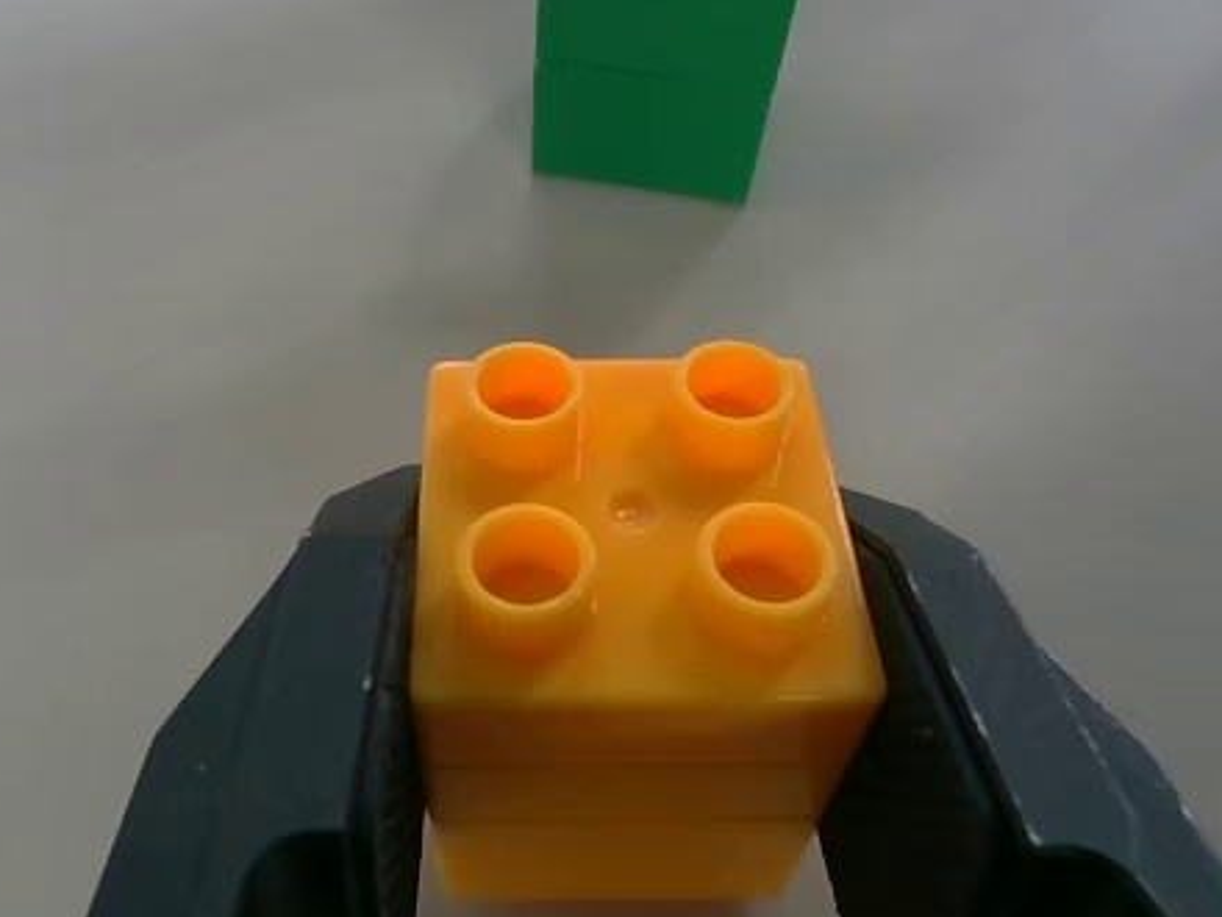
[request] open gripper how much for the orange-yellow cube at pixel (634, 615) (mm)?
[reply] 31
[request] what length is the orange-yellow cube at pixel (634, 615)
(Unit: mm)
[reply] 45
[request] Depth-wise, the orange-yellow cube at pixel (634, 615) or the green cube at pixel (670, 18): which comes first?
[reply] orange-yellow cube
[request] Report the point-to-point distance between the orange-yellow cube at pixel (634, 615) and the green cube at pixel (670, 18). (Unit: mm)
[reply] 98
